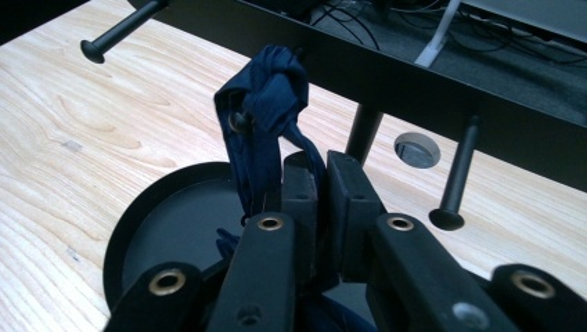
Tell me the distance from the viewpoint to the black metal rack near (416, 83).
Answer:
About 10.0 centimetres
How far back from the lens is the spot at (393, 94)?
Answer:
About 10.8 centimetres
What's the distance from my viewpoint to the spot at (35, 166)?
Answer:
About 30.4 centimetres
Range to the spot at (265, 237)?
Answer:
About 6.6 centimetres
